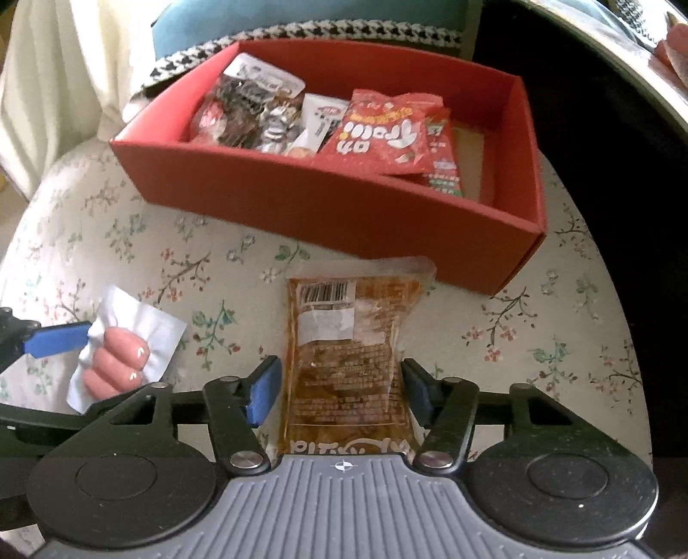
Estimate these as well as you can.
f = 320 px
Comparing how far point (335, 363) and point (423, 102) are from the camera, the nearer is point (335, 363).
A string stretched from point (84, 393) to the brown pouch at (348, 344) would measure 17.3 centimeters.
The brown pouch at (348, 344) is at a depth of 13.8 centimeters.
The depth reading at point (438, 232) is 15.2 centimeters.
